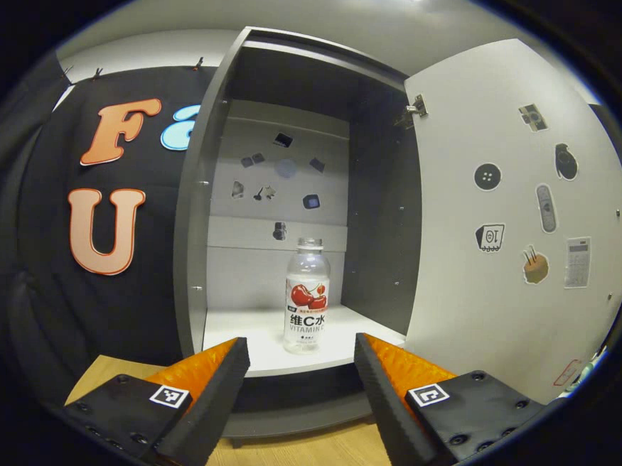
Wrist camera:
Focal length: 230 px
Before I pick it up, is the bottle at (309,266) wider than 5.2 cm? no
